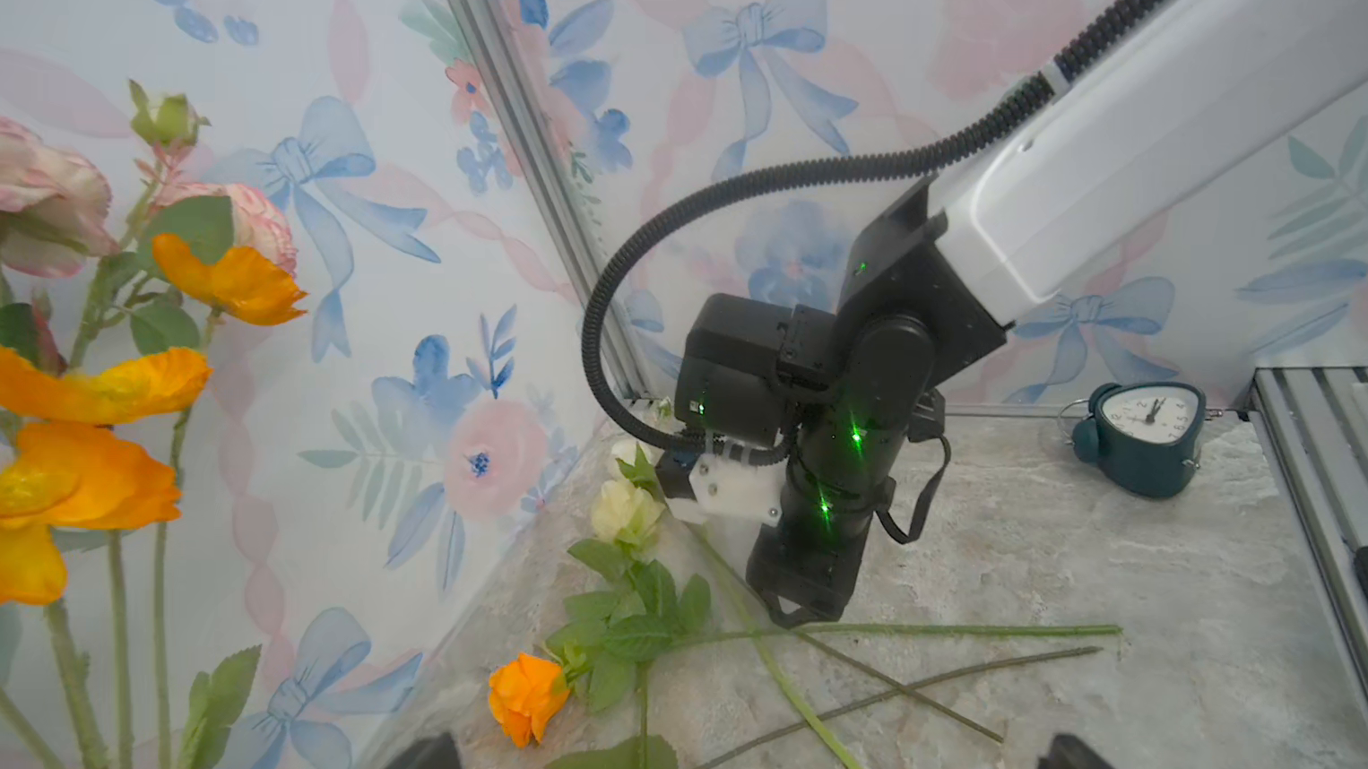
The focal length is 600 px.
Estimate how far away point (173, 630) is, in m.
0.424
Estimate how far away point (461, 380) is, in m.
0.622
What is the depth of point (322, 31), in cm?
48.7
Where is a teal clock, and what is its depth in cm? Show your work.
Pixel: (1133, 437)
Opposite edges: (1128, 490), (1144, 384)
Size in pixels = √((1144 − 1128)² + (490 − 384)²) = 107 px
Actual size ≈ 9.2 cm
Depth = focal length × actual size / size in pixels = 600 × 9.2 / 107 = 51.6 cm
